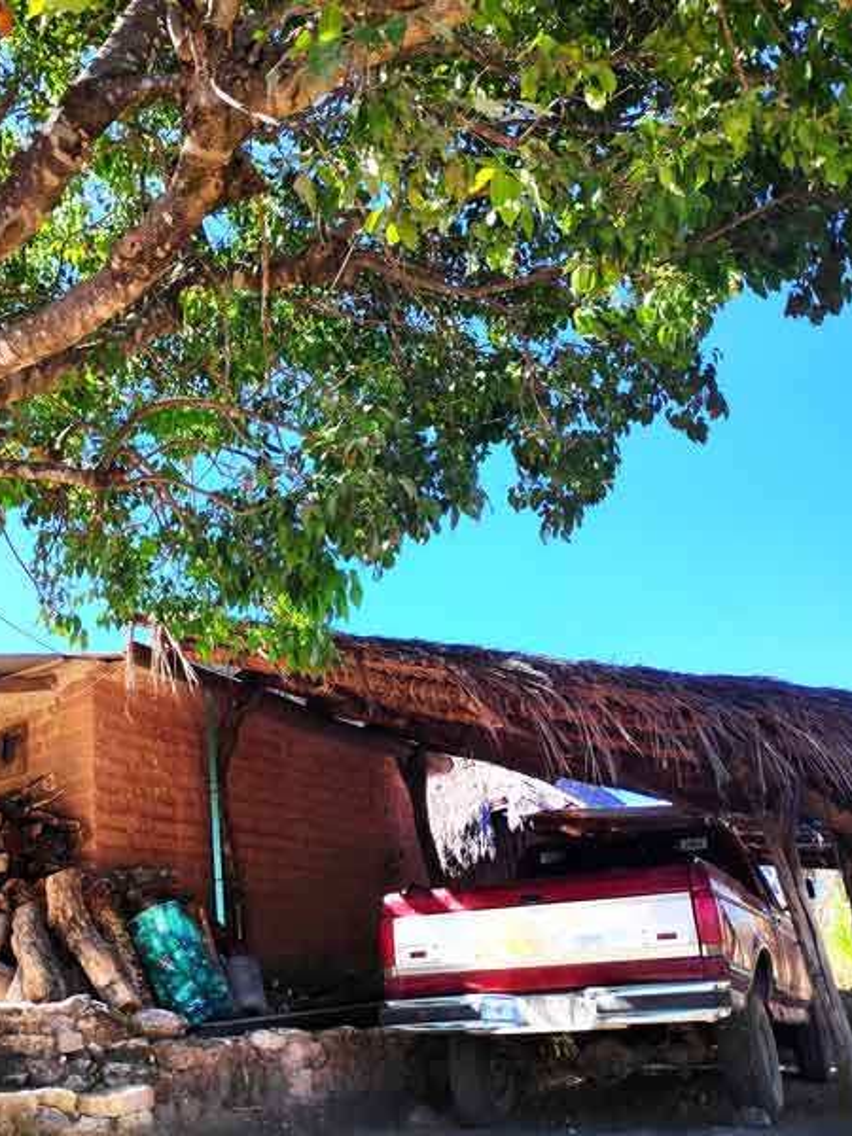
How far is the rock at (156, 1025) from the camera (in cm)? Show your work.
Opposite edges: (134, 1022), (186, 1022)
Actual size ~ 29.9 cm
Size in the image = 186 - 134 = 52 px
Focal length ~ 1270 px
Distance from the camera = focal length * actual size / size in the image = 1270 * 29.9 / 52 = 730.2 cm
